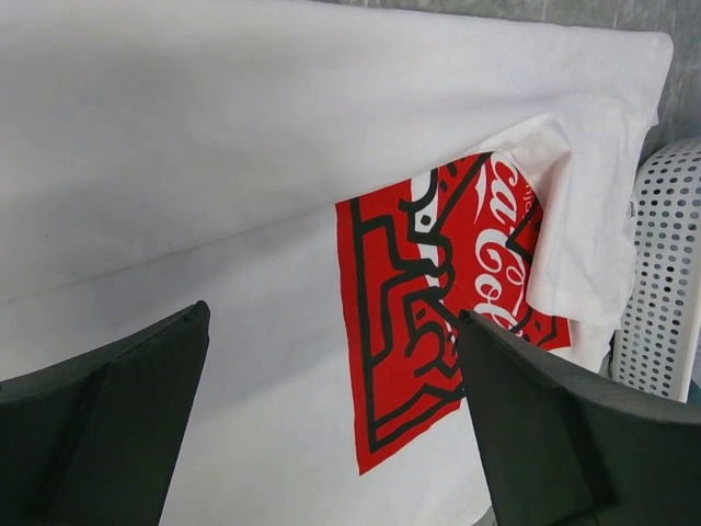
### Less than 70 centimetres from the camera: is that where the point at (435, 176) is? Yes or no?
Yes

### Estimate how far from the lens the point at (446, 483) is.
35.7 centimetres

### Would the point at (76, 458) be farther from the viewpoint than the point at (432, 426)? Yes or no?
No

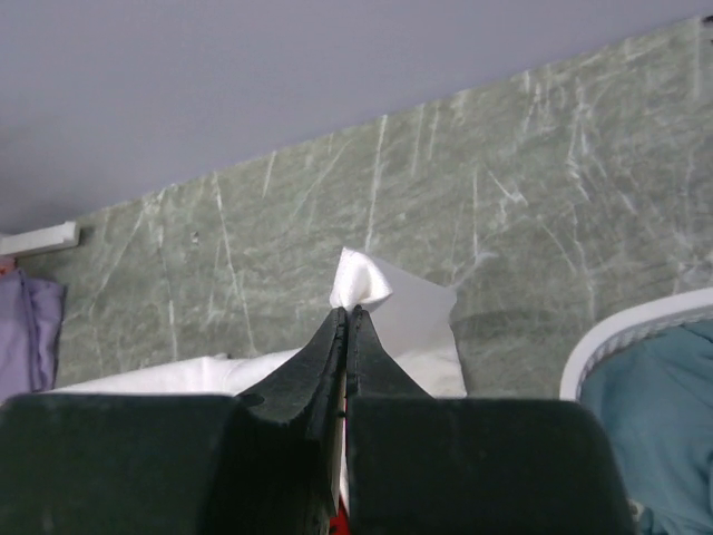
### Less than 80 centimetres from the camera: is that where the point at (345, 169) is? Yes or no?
Yes

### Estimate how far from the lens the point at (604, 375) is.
34.4 centimetres

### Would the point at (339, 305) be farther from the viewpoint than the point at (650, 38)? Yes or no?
No

